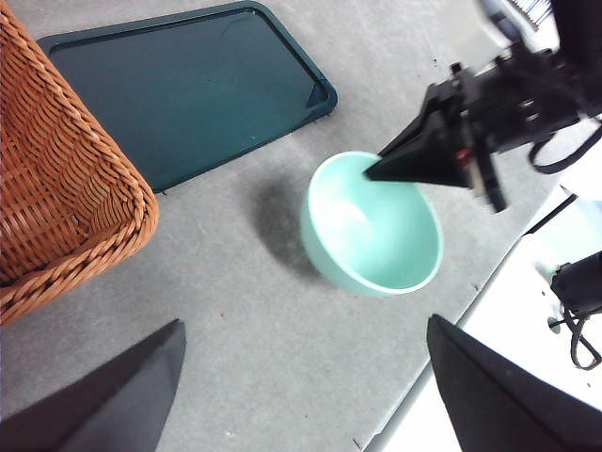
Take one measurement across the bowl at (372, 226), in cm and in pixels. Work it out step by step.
Actual size ≈ 12.0 cm
Edge pixels: (308, 184), (432, 278)
Size in the image = sqrt((432 - 308)^2 + (278 - 184)^2) = 156 px
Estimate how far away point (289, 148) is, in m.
0.431
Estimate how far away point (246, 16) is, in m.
0.486
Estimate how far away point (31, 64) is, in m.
0.284
